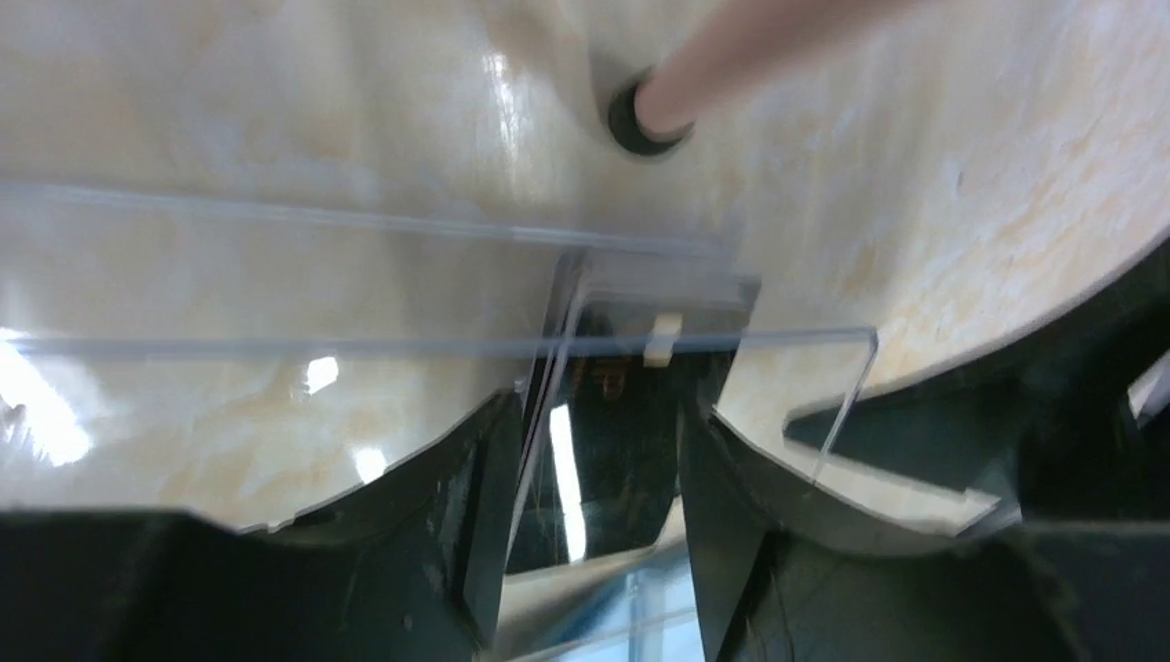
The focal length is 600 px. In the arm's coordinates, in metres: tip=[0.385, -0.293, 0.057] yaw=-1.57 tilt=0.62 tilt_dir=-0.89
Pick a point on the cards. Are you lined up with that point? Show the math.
Cards: at (609, 457)
Spot straight below the gripper: (590, 404)
Gap right in the picture ≈ 0.005 m
Gap up in the picture ≈ -0.019 m
Picture right, in the arm's axes = (cos(yaw), sin(yaw)) = (cos(-1.57), sin(-1.57)) = (0.001, -1.000)
Picture up, in the arm's axes = (-sin(yaw), cos(yaw)) = (1.000, 0.001)
Move = gap right × picture right + gap up × picture up = 0.005 × (0.001, -1.000) + (-0.019) × (1.000, 0.001) = (-0.019, -0.005) m
Goal = tip + move = (0.385, -0.293) + (-0.019, -0.005) = (0.366, -0.298) m
Distance to move = √((-0.019)² + (-0.005)²) = 0.01965 m
Lined up (within 0.02 m)? 0.01965 < 0.02, so yes
